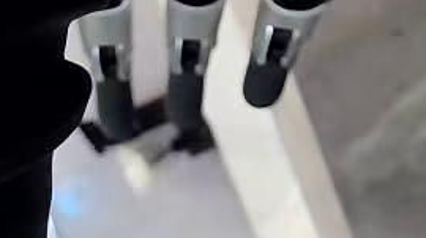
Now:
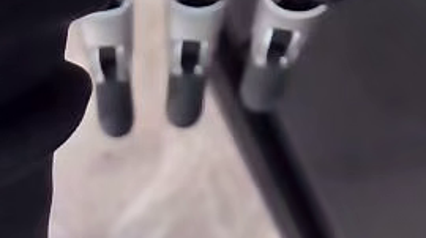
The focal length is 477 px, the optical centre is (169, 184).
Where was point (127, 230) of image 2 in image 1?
[399, 115]
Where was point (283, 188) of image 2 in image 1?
out of view
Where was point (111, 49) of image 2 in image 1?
on the gripper
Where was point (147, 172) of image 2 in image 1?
out of view
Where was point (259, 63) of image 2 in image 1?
on the gripper
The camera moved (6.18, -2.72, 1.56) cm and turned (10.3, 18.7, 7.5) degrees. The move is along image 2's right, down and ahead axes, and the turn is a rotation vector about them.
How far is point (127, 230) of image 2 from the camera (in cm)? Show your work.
Match in image 1: (399, 115)
Lens distortion: small
Corrected for the turn = (399, 115) rotated by (-10.3, -18.7, -7.5) degrees = (222, 187)
Parallax in x = 222 − 127 = 95 px
Pixels from centre = 222 − 169 = 53 px
Depth = (focal length × move right − pixels from centre × move ahead) ÷ parallax = (477 × 6.18 − 53 × 1.56) ÷ 95 = (2947.86 − 82.68) ÷ 95 = 2865.18 ÷ 95 = 30.2 cm
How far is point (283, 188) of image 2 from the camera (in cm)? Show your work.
Match in image 1: out of view, so can't triangulate
Depth by eye ≈ 33.7 cm
